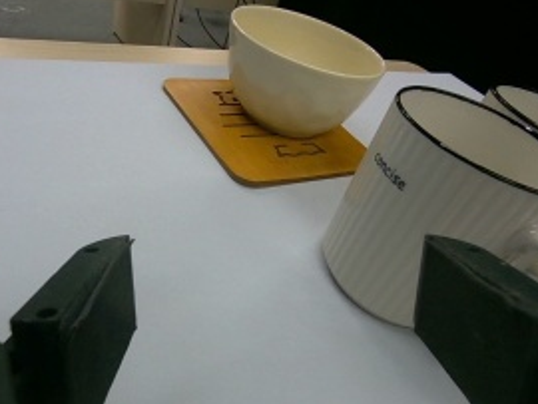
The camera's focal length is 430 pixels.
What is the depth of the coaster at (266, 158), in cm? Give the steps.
True span ~ 12.6 cm
Edge pixels: (182, 111), (341, 175)
Span in the image = sqrt((341 - 182)**2 + (175 - 111)**2) = 171 px
Depth = focal length * true span / span in the image = 430 * 12.6 / 171 = 31.7 cm
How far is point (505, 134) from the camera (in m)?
0.22
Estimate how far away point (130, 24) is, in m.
1.87
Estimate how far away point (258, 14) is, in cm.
34.2
